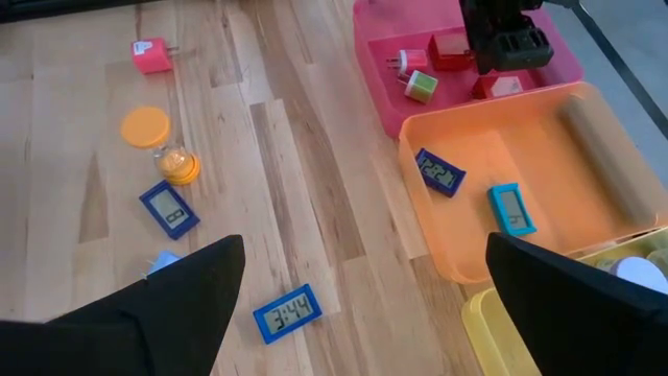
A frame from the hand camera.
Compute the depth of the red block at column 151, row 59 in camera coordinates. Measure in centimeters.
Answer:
approximately 43 centimeters
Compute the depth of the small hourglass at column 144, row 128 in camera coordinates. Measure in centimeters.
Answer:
approximately 31 centimeters
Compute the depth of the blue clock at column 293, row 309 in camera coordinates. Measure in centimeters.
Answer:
approximately 34 centimeters
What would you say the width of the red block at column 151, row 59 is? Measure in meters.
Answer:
approximately 0.04 meters
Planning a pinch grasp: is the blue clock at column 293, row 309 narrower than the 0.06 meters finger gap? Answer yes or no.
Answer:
yes
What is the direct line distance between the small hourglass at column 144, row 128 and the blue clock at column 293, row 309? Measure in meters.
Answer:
approximately 0.23 meters
